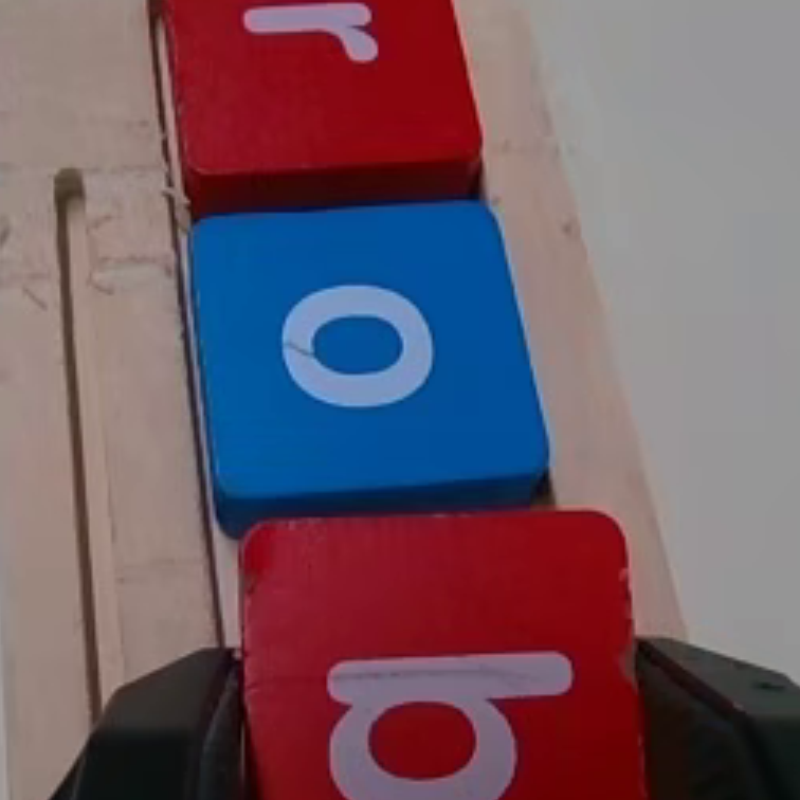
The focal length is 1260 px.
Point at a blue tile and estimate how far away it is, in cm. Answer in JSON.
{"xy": [366, 363], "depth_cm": 11.5}
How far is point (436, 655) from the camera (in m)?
0.10
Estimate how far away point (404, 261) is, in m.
0.12
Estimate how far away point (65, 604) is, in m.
0.11
